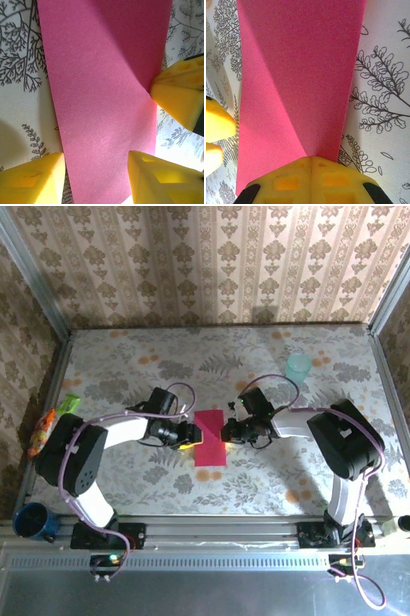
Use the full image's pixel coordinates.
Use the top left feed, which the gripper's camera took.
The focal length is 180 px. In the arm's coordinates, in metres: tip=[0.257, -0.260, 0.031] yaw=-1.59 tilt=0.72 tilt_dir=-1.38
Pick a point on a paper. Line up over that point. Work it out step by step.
Paper: pixel (105, 91)
Where the gripper would land: (78, 147)
Error right in the picture ≈ 0.020 m
Error up in the picture ≈ 0.031 m
Picture right, in the arm's axes = (cos(yaw), sin(yaw)) = (cos(-1.59), sin(-1.59)) = (-0.019, -1.000)
Picture up, in the arm's axes = (-sin(yaw), cos(yaw)) = (1.000, -0.019)
Move = error right * picture right + error up * picture up = 0.020 * (-0.019, -1.000) + 0.031 * (1.000, -0.019) = (0.031, -0.021) m
Goal = tip + move = (0.257, -0.260) + (0.031, -0.021) = (0.288, -0.281) m
Length of the move = sqrt(0.031^2 + (-0.021)^2) = 0.037 m
Already lined up (within 0.02 m)? 0.037 >= 0.02, so no
